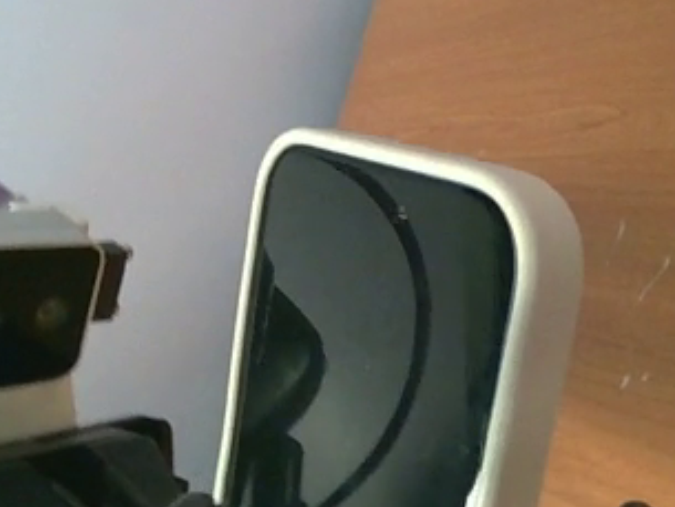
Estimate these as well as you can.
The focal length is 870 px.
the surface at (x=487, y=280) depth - 11.8 centimetres.
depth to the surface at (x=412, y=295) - 13.3 centimetres.
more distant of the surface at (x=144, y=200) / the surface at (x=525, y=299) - The surface at (x=144, y=200).
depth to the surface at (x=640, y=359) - 32.6 centimetres.
